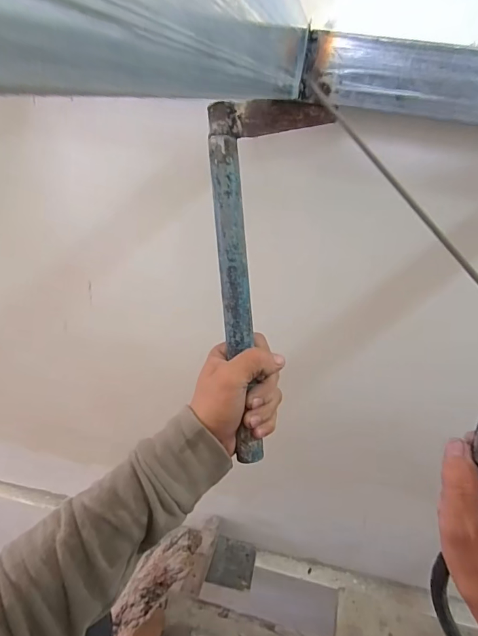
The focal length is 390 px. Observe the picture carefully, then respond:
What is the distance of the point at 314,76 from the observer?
322 mm

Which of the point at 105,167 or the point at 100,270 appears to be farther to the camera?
the point at 100,270

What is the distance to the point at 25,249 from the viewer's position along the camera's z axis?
2.035 feet

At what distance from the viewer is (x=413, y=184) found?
48.3 cm

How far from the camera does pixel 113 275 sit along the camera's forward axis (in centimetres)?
61.5

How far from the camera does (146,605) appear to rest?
577mm

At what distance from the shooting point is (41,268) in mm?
628

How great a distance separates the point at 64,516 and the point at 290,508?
61.3 cm

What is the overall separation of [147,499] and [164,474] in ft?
0.080

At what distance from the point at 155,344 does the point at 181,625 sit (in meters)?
0.455

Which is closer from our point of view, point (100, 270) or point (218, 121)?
point (218, 121)

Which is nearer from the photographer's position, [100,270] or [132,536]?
[132,536]

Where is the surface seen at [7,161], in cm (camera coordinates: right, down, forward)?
(-33.2, -22.6, 56.1)

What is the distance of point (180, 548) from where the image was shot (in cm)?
57.9

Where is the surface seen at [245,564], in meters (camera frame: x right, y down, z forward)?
(0.013, 0.514, 0.814)

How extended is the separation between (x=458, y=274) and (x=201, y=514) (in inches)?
27.31

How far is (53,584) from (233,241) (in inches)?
11.92

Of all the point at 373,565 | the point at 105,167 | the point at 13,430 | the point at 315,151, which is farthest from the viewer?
the point at 13,430

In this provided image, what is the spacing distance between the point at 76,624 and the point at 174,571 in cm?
30.9

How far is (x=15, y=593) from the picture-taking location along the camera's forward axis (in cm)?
27.4

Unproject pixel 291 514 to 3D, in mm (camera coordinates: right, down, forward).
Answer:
(110, 413, 820)

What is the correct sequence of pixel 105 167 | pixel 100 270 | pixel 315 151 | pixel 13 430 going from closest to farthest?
pixel 315 151
pixel 105 167
pixel 100 270
pixel 13 430

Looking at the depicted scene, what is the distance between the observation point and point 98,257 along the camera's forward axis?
1.976 feet
